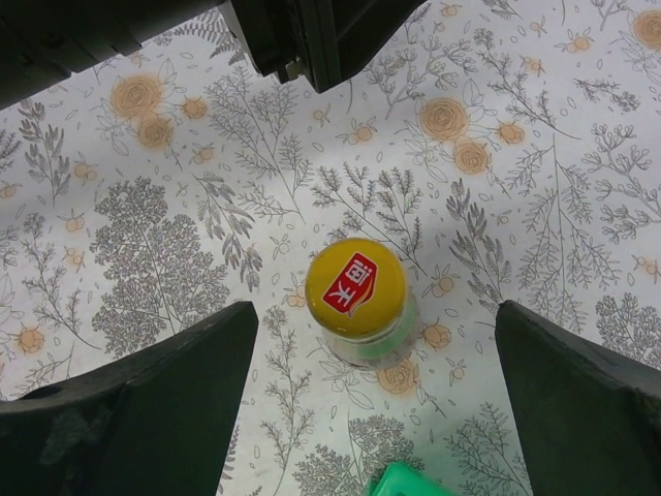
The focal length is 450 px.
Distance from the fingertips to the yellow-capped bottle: 12 mm.
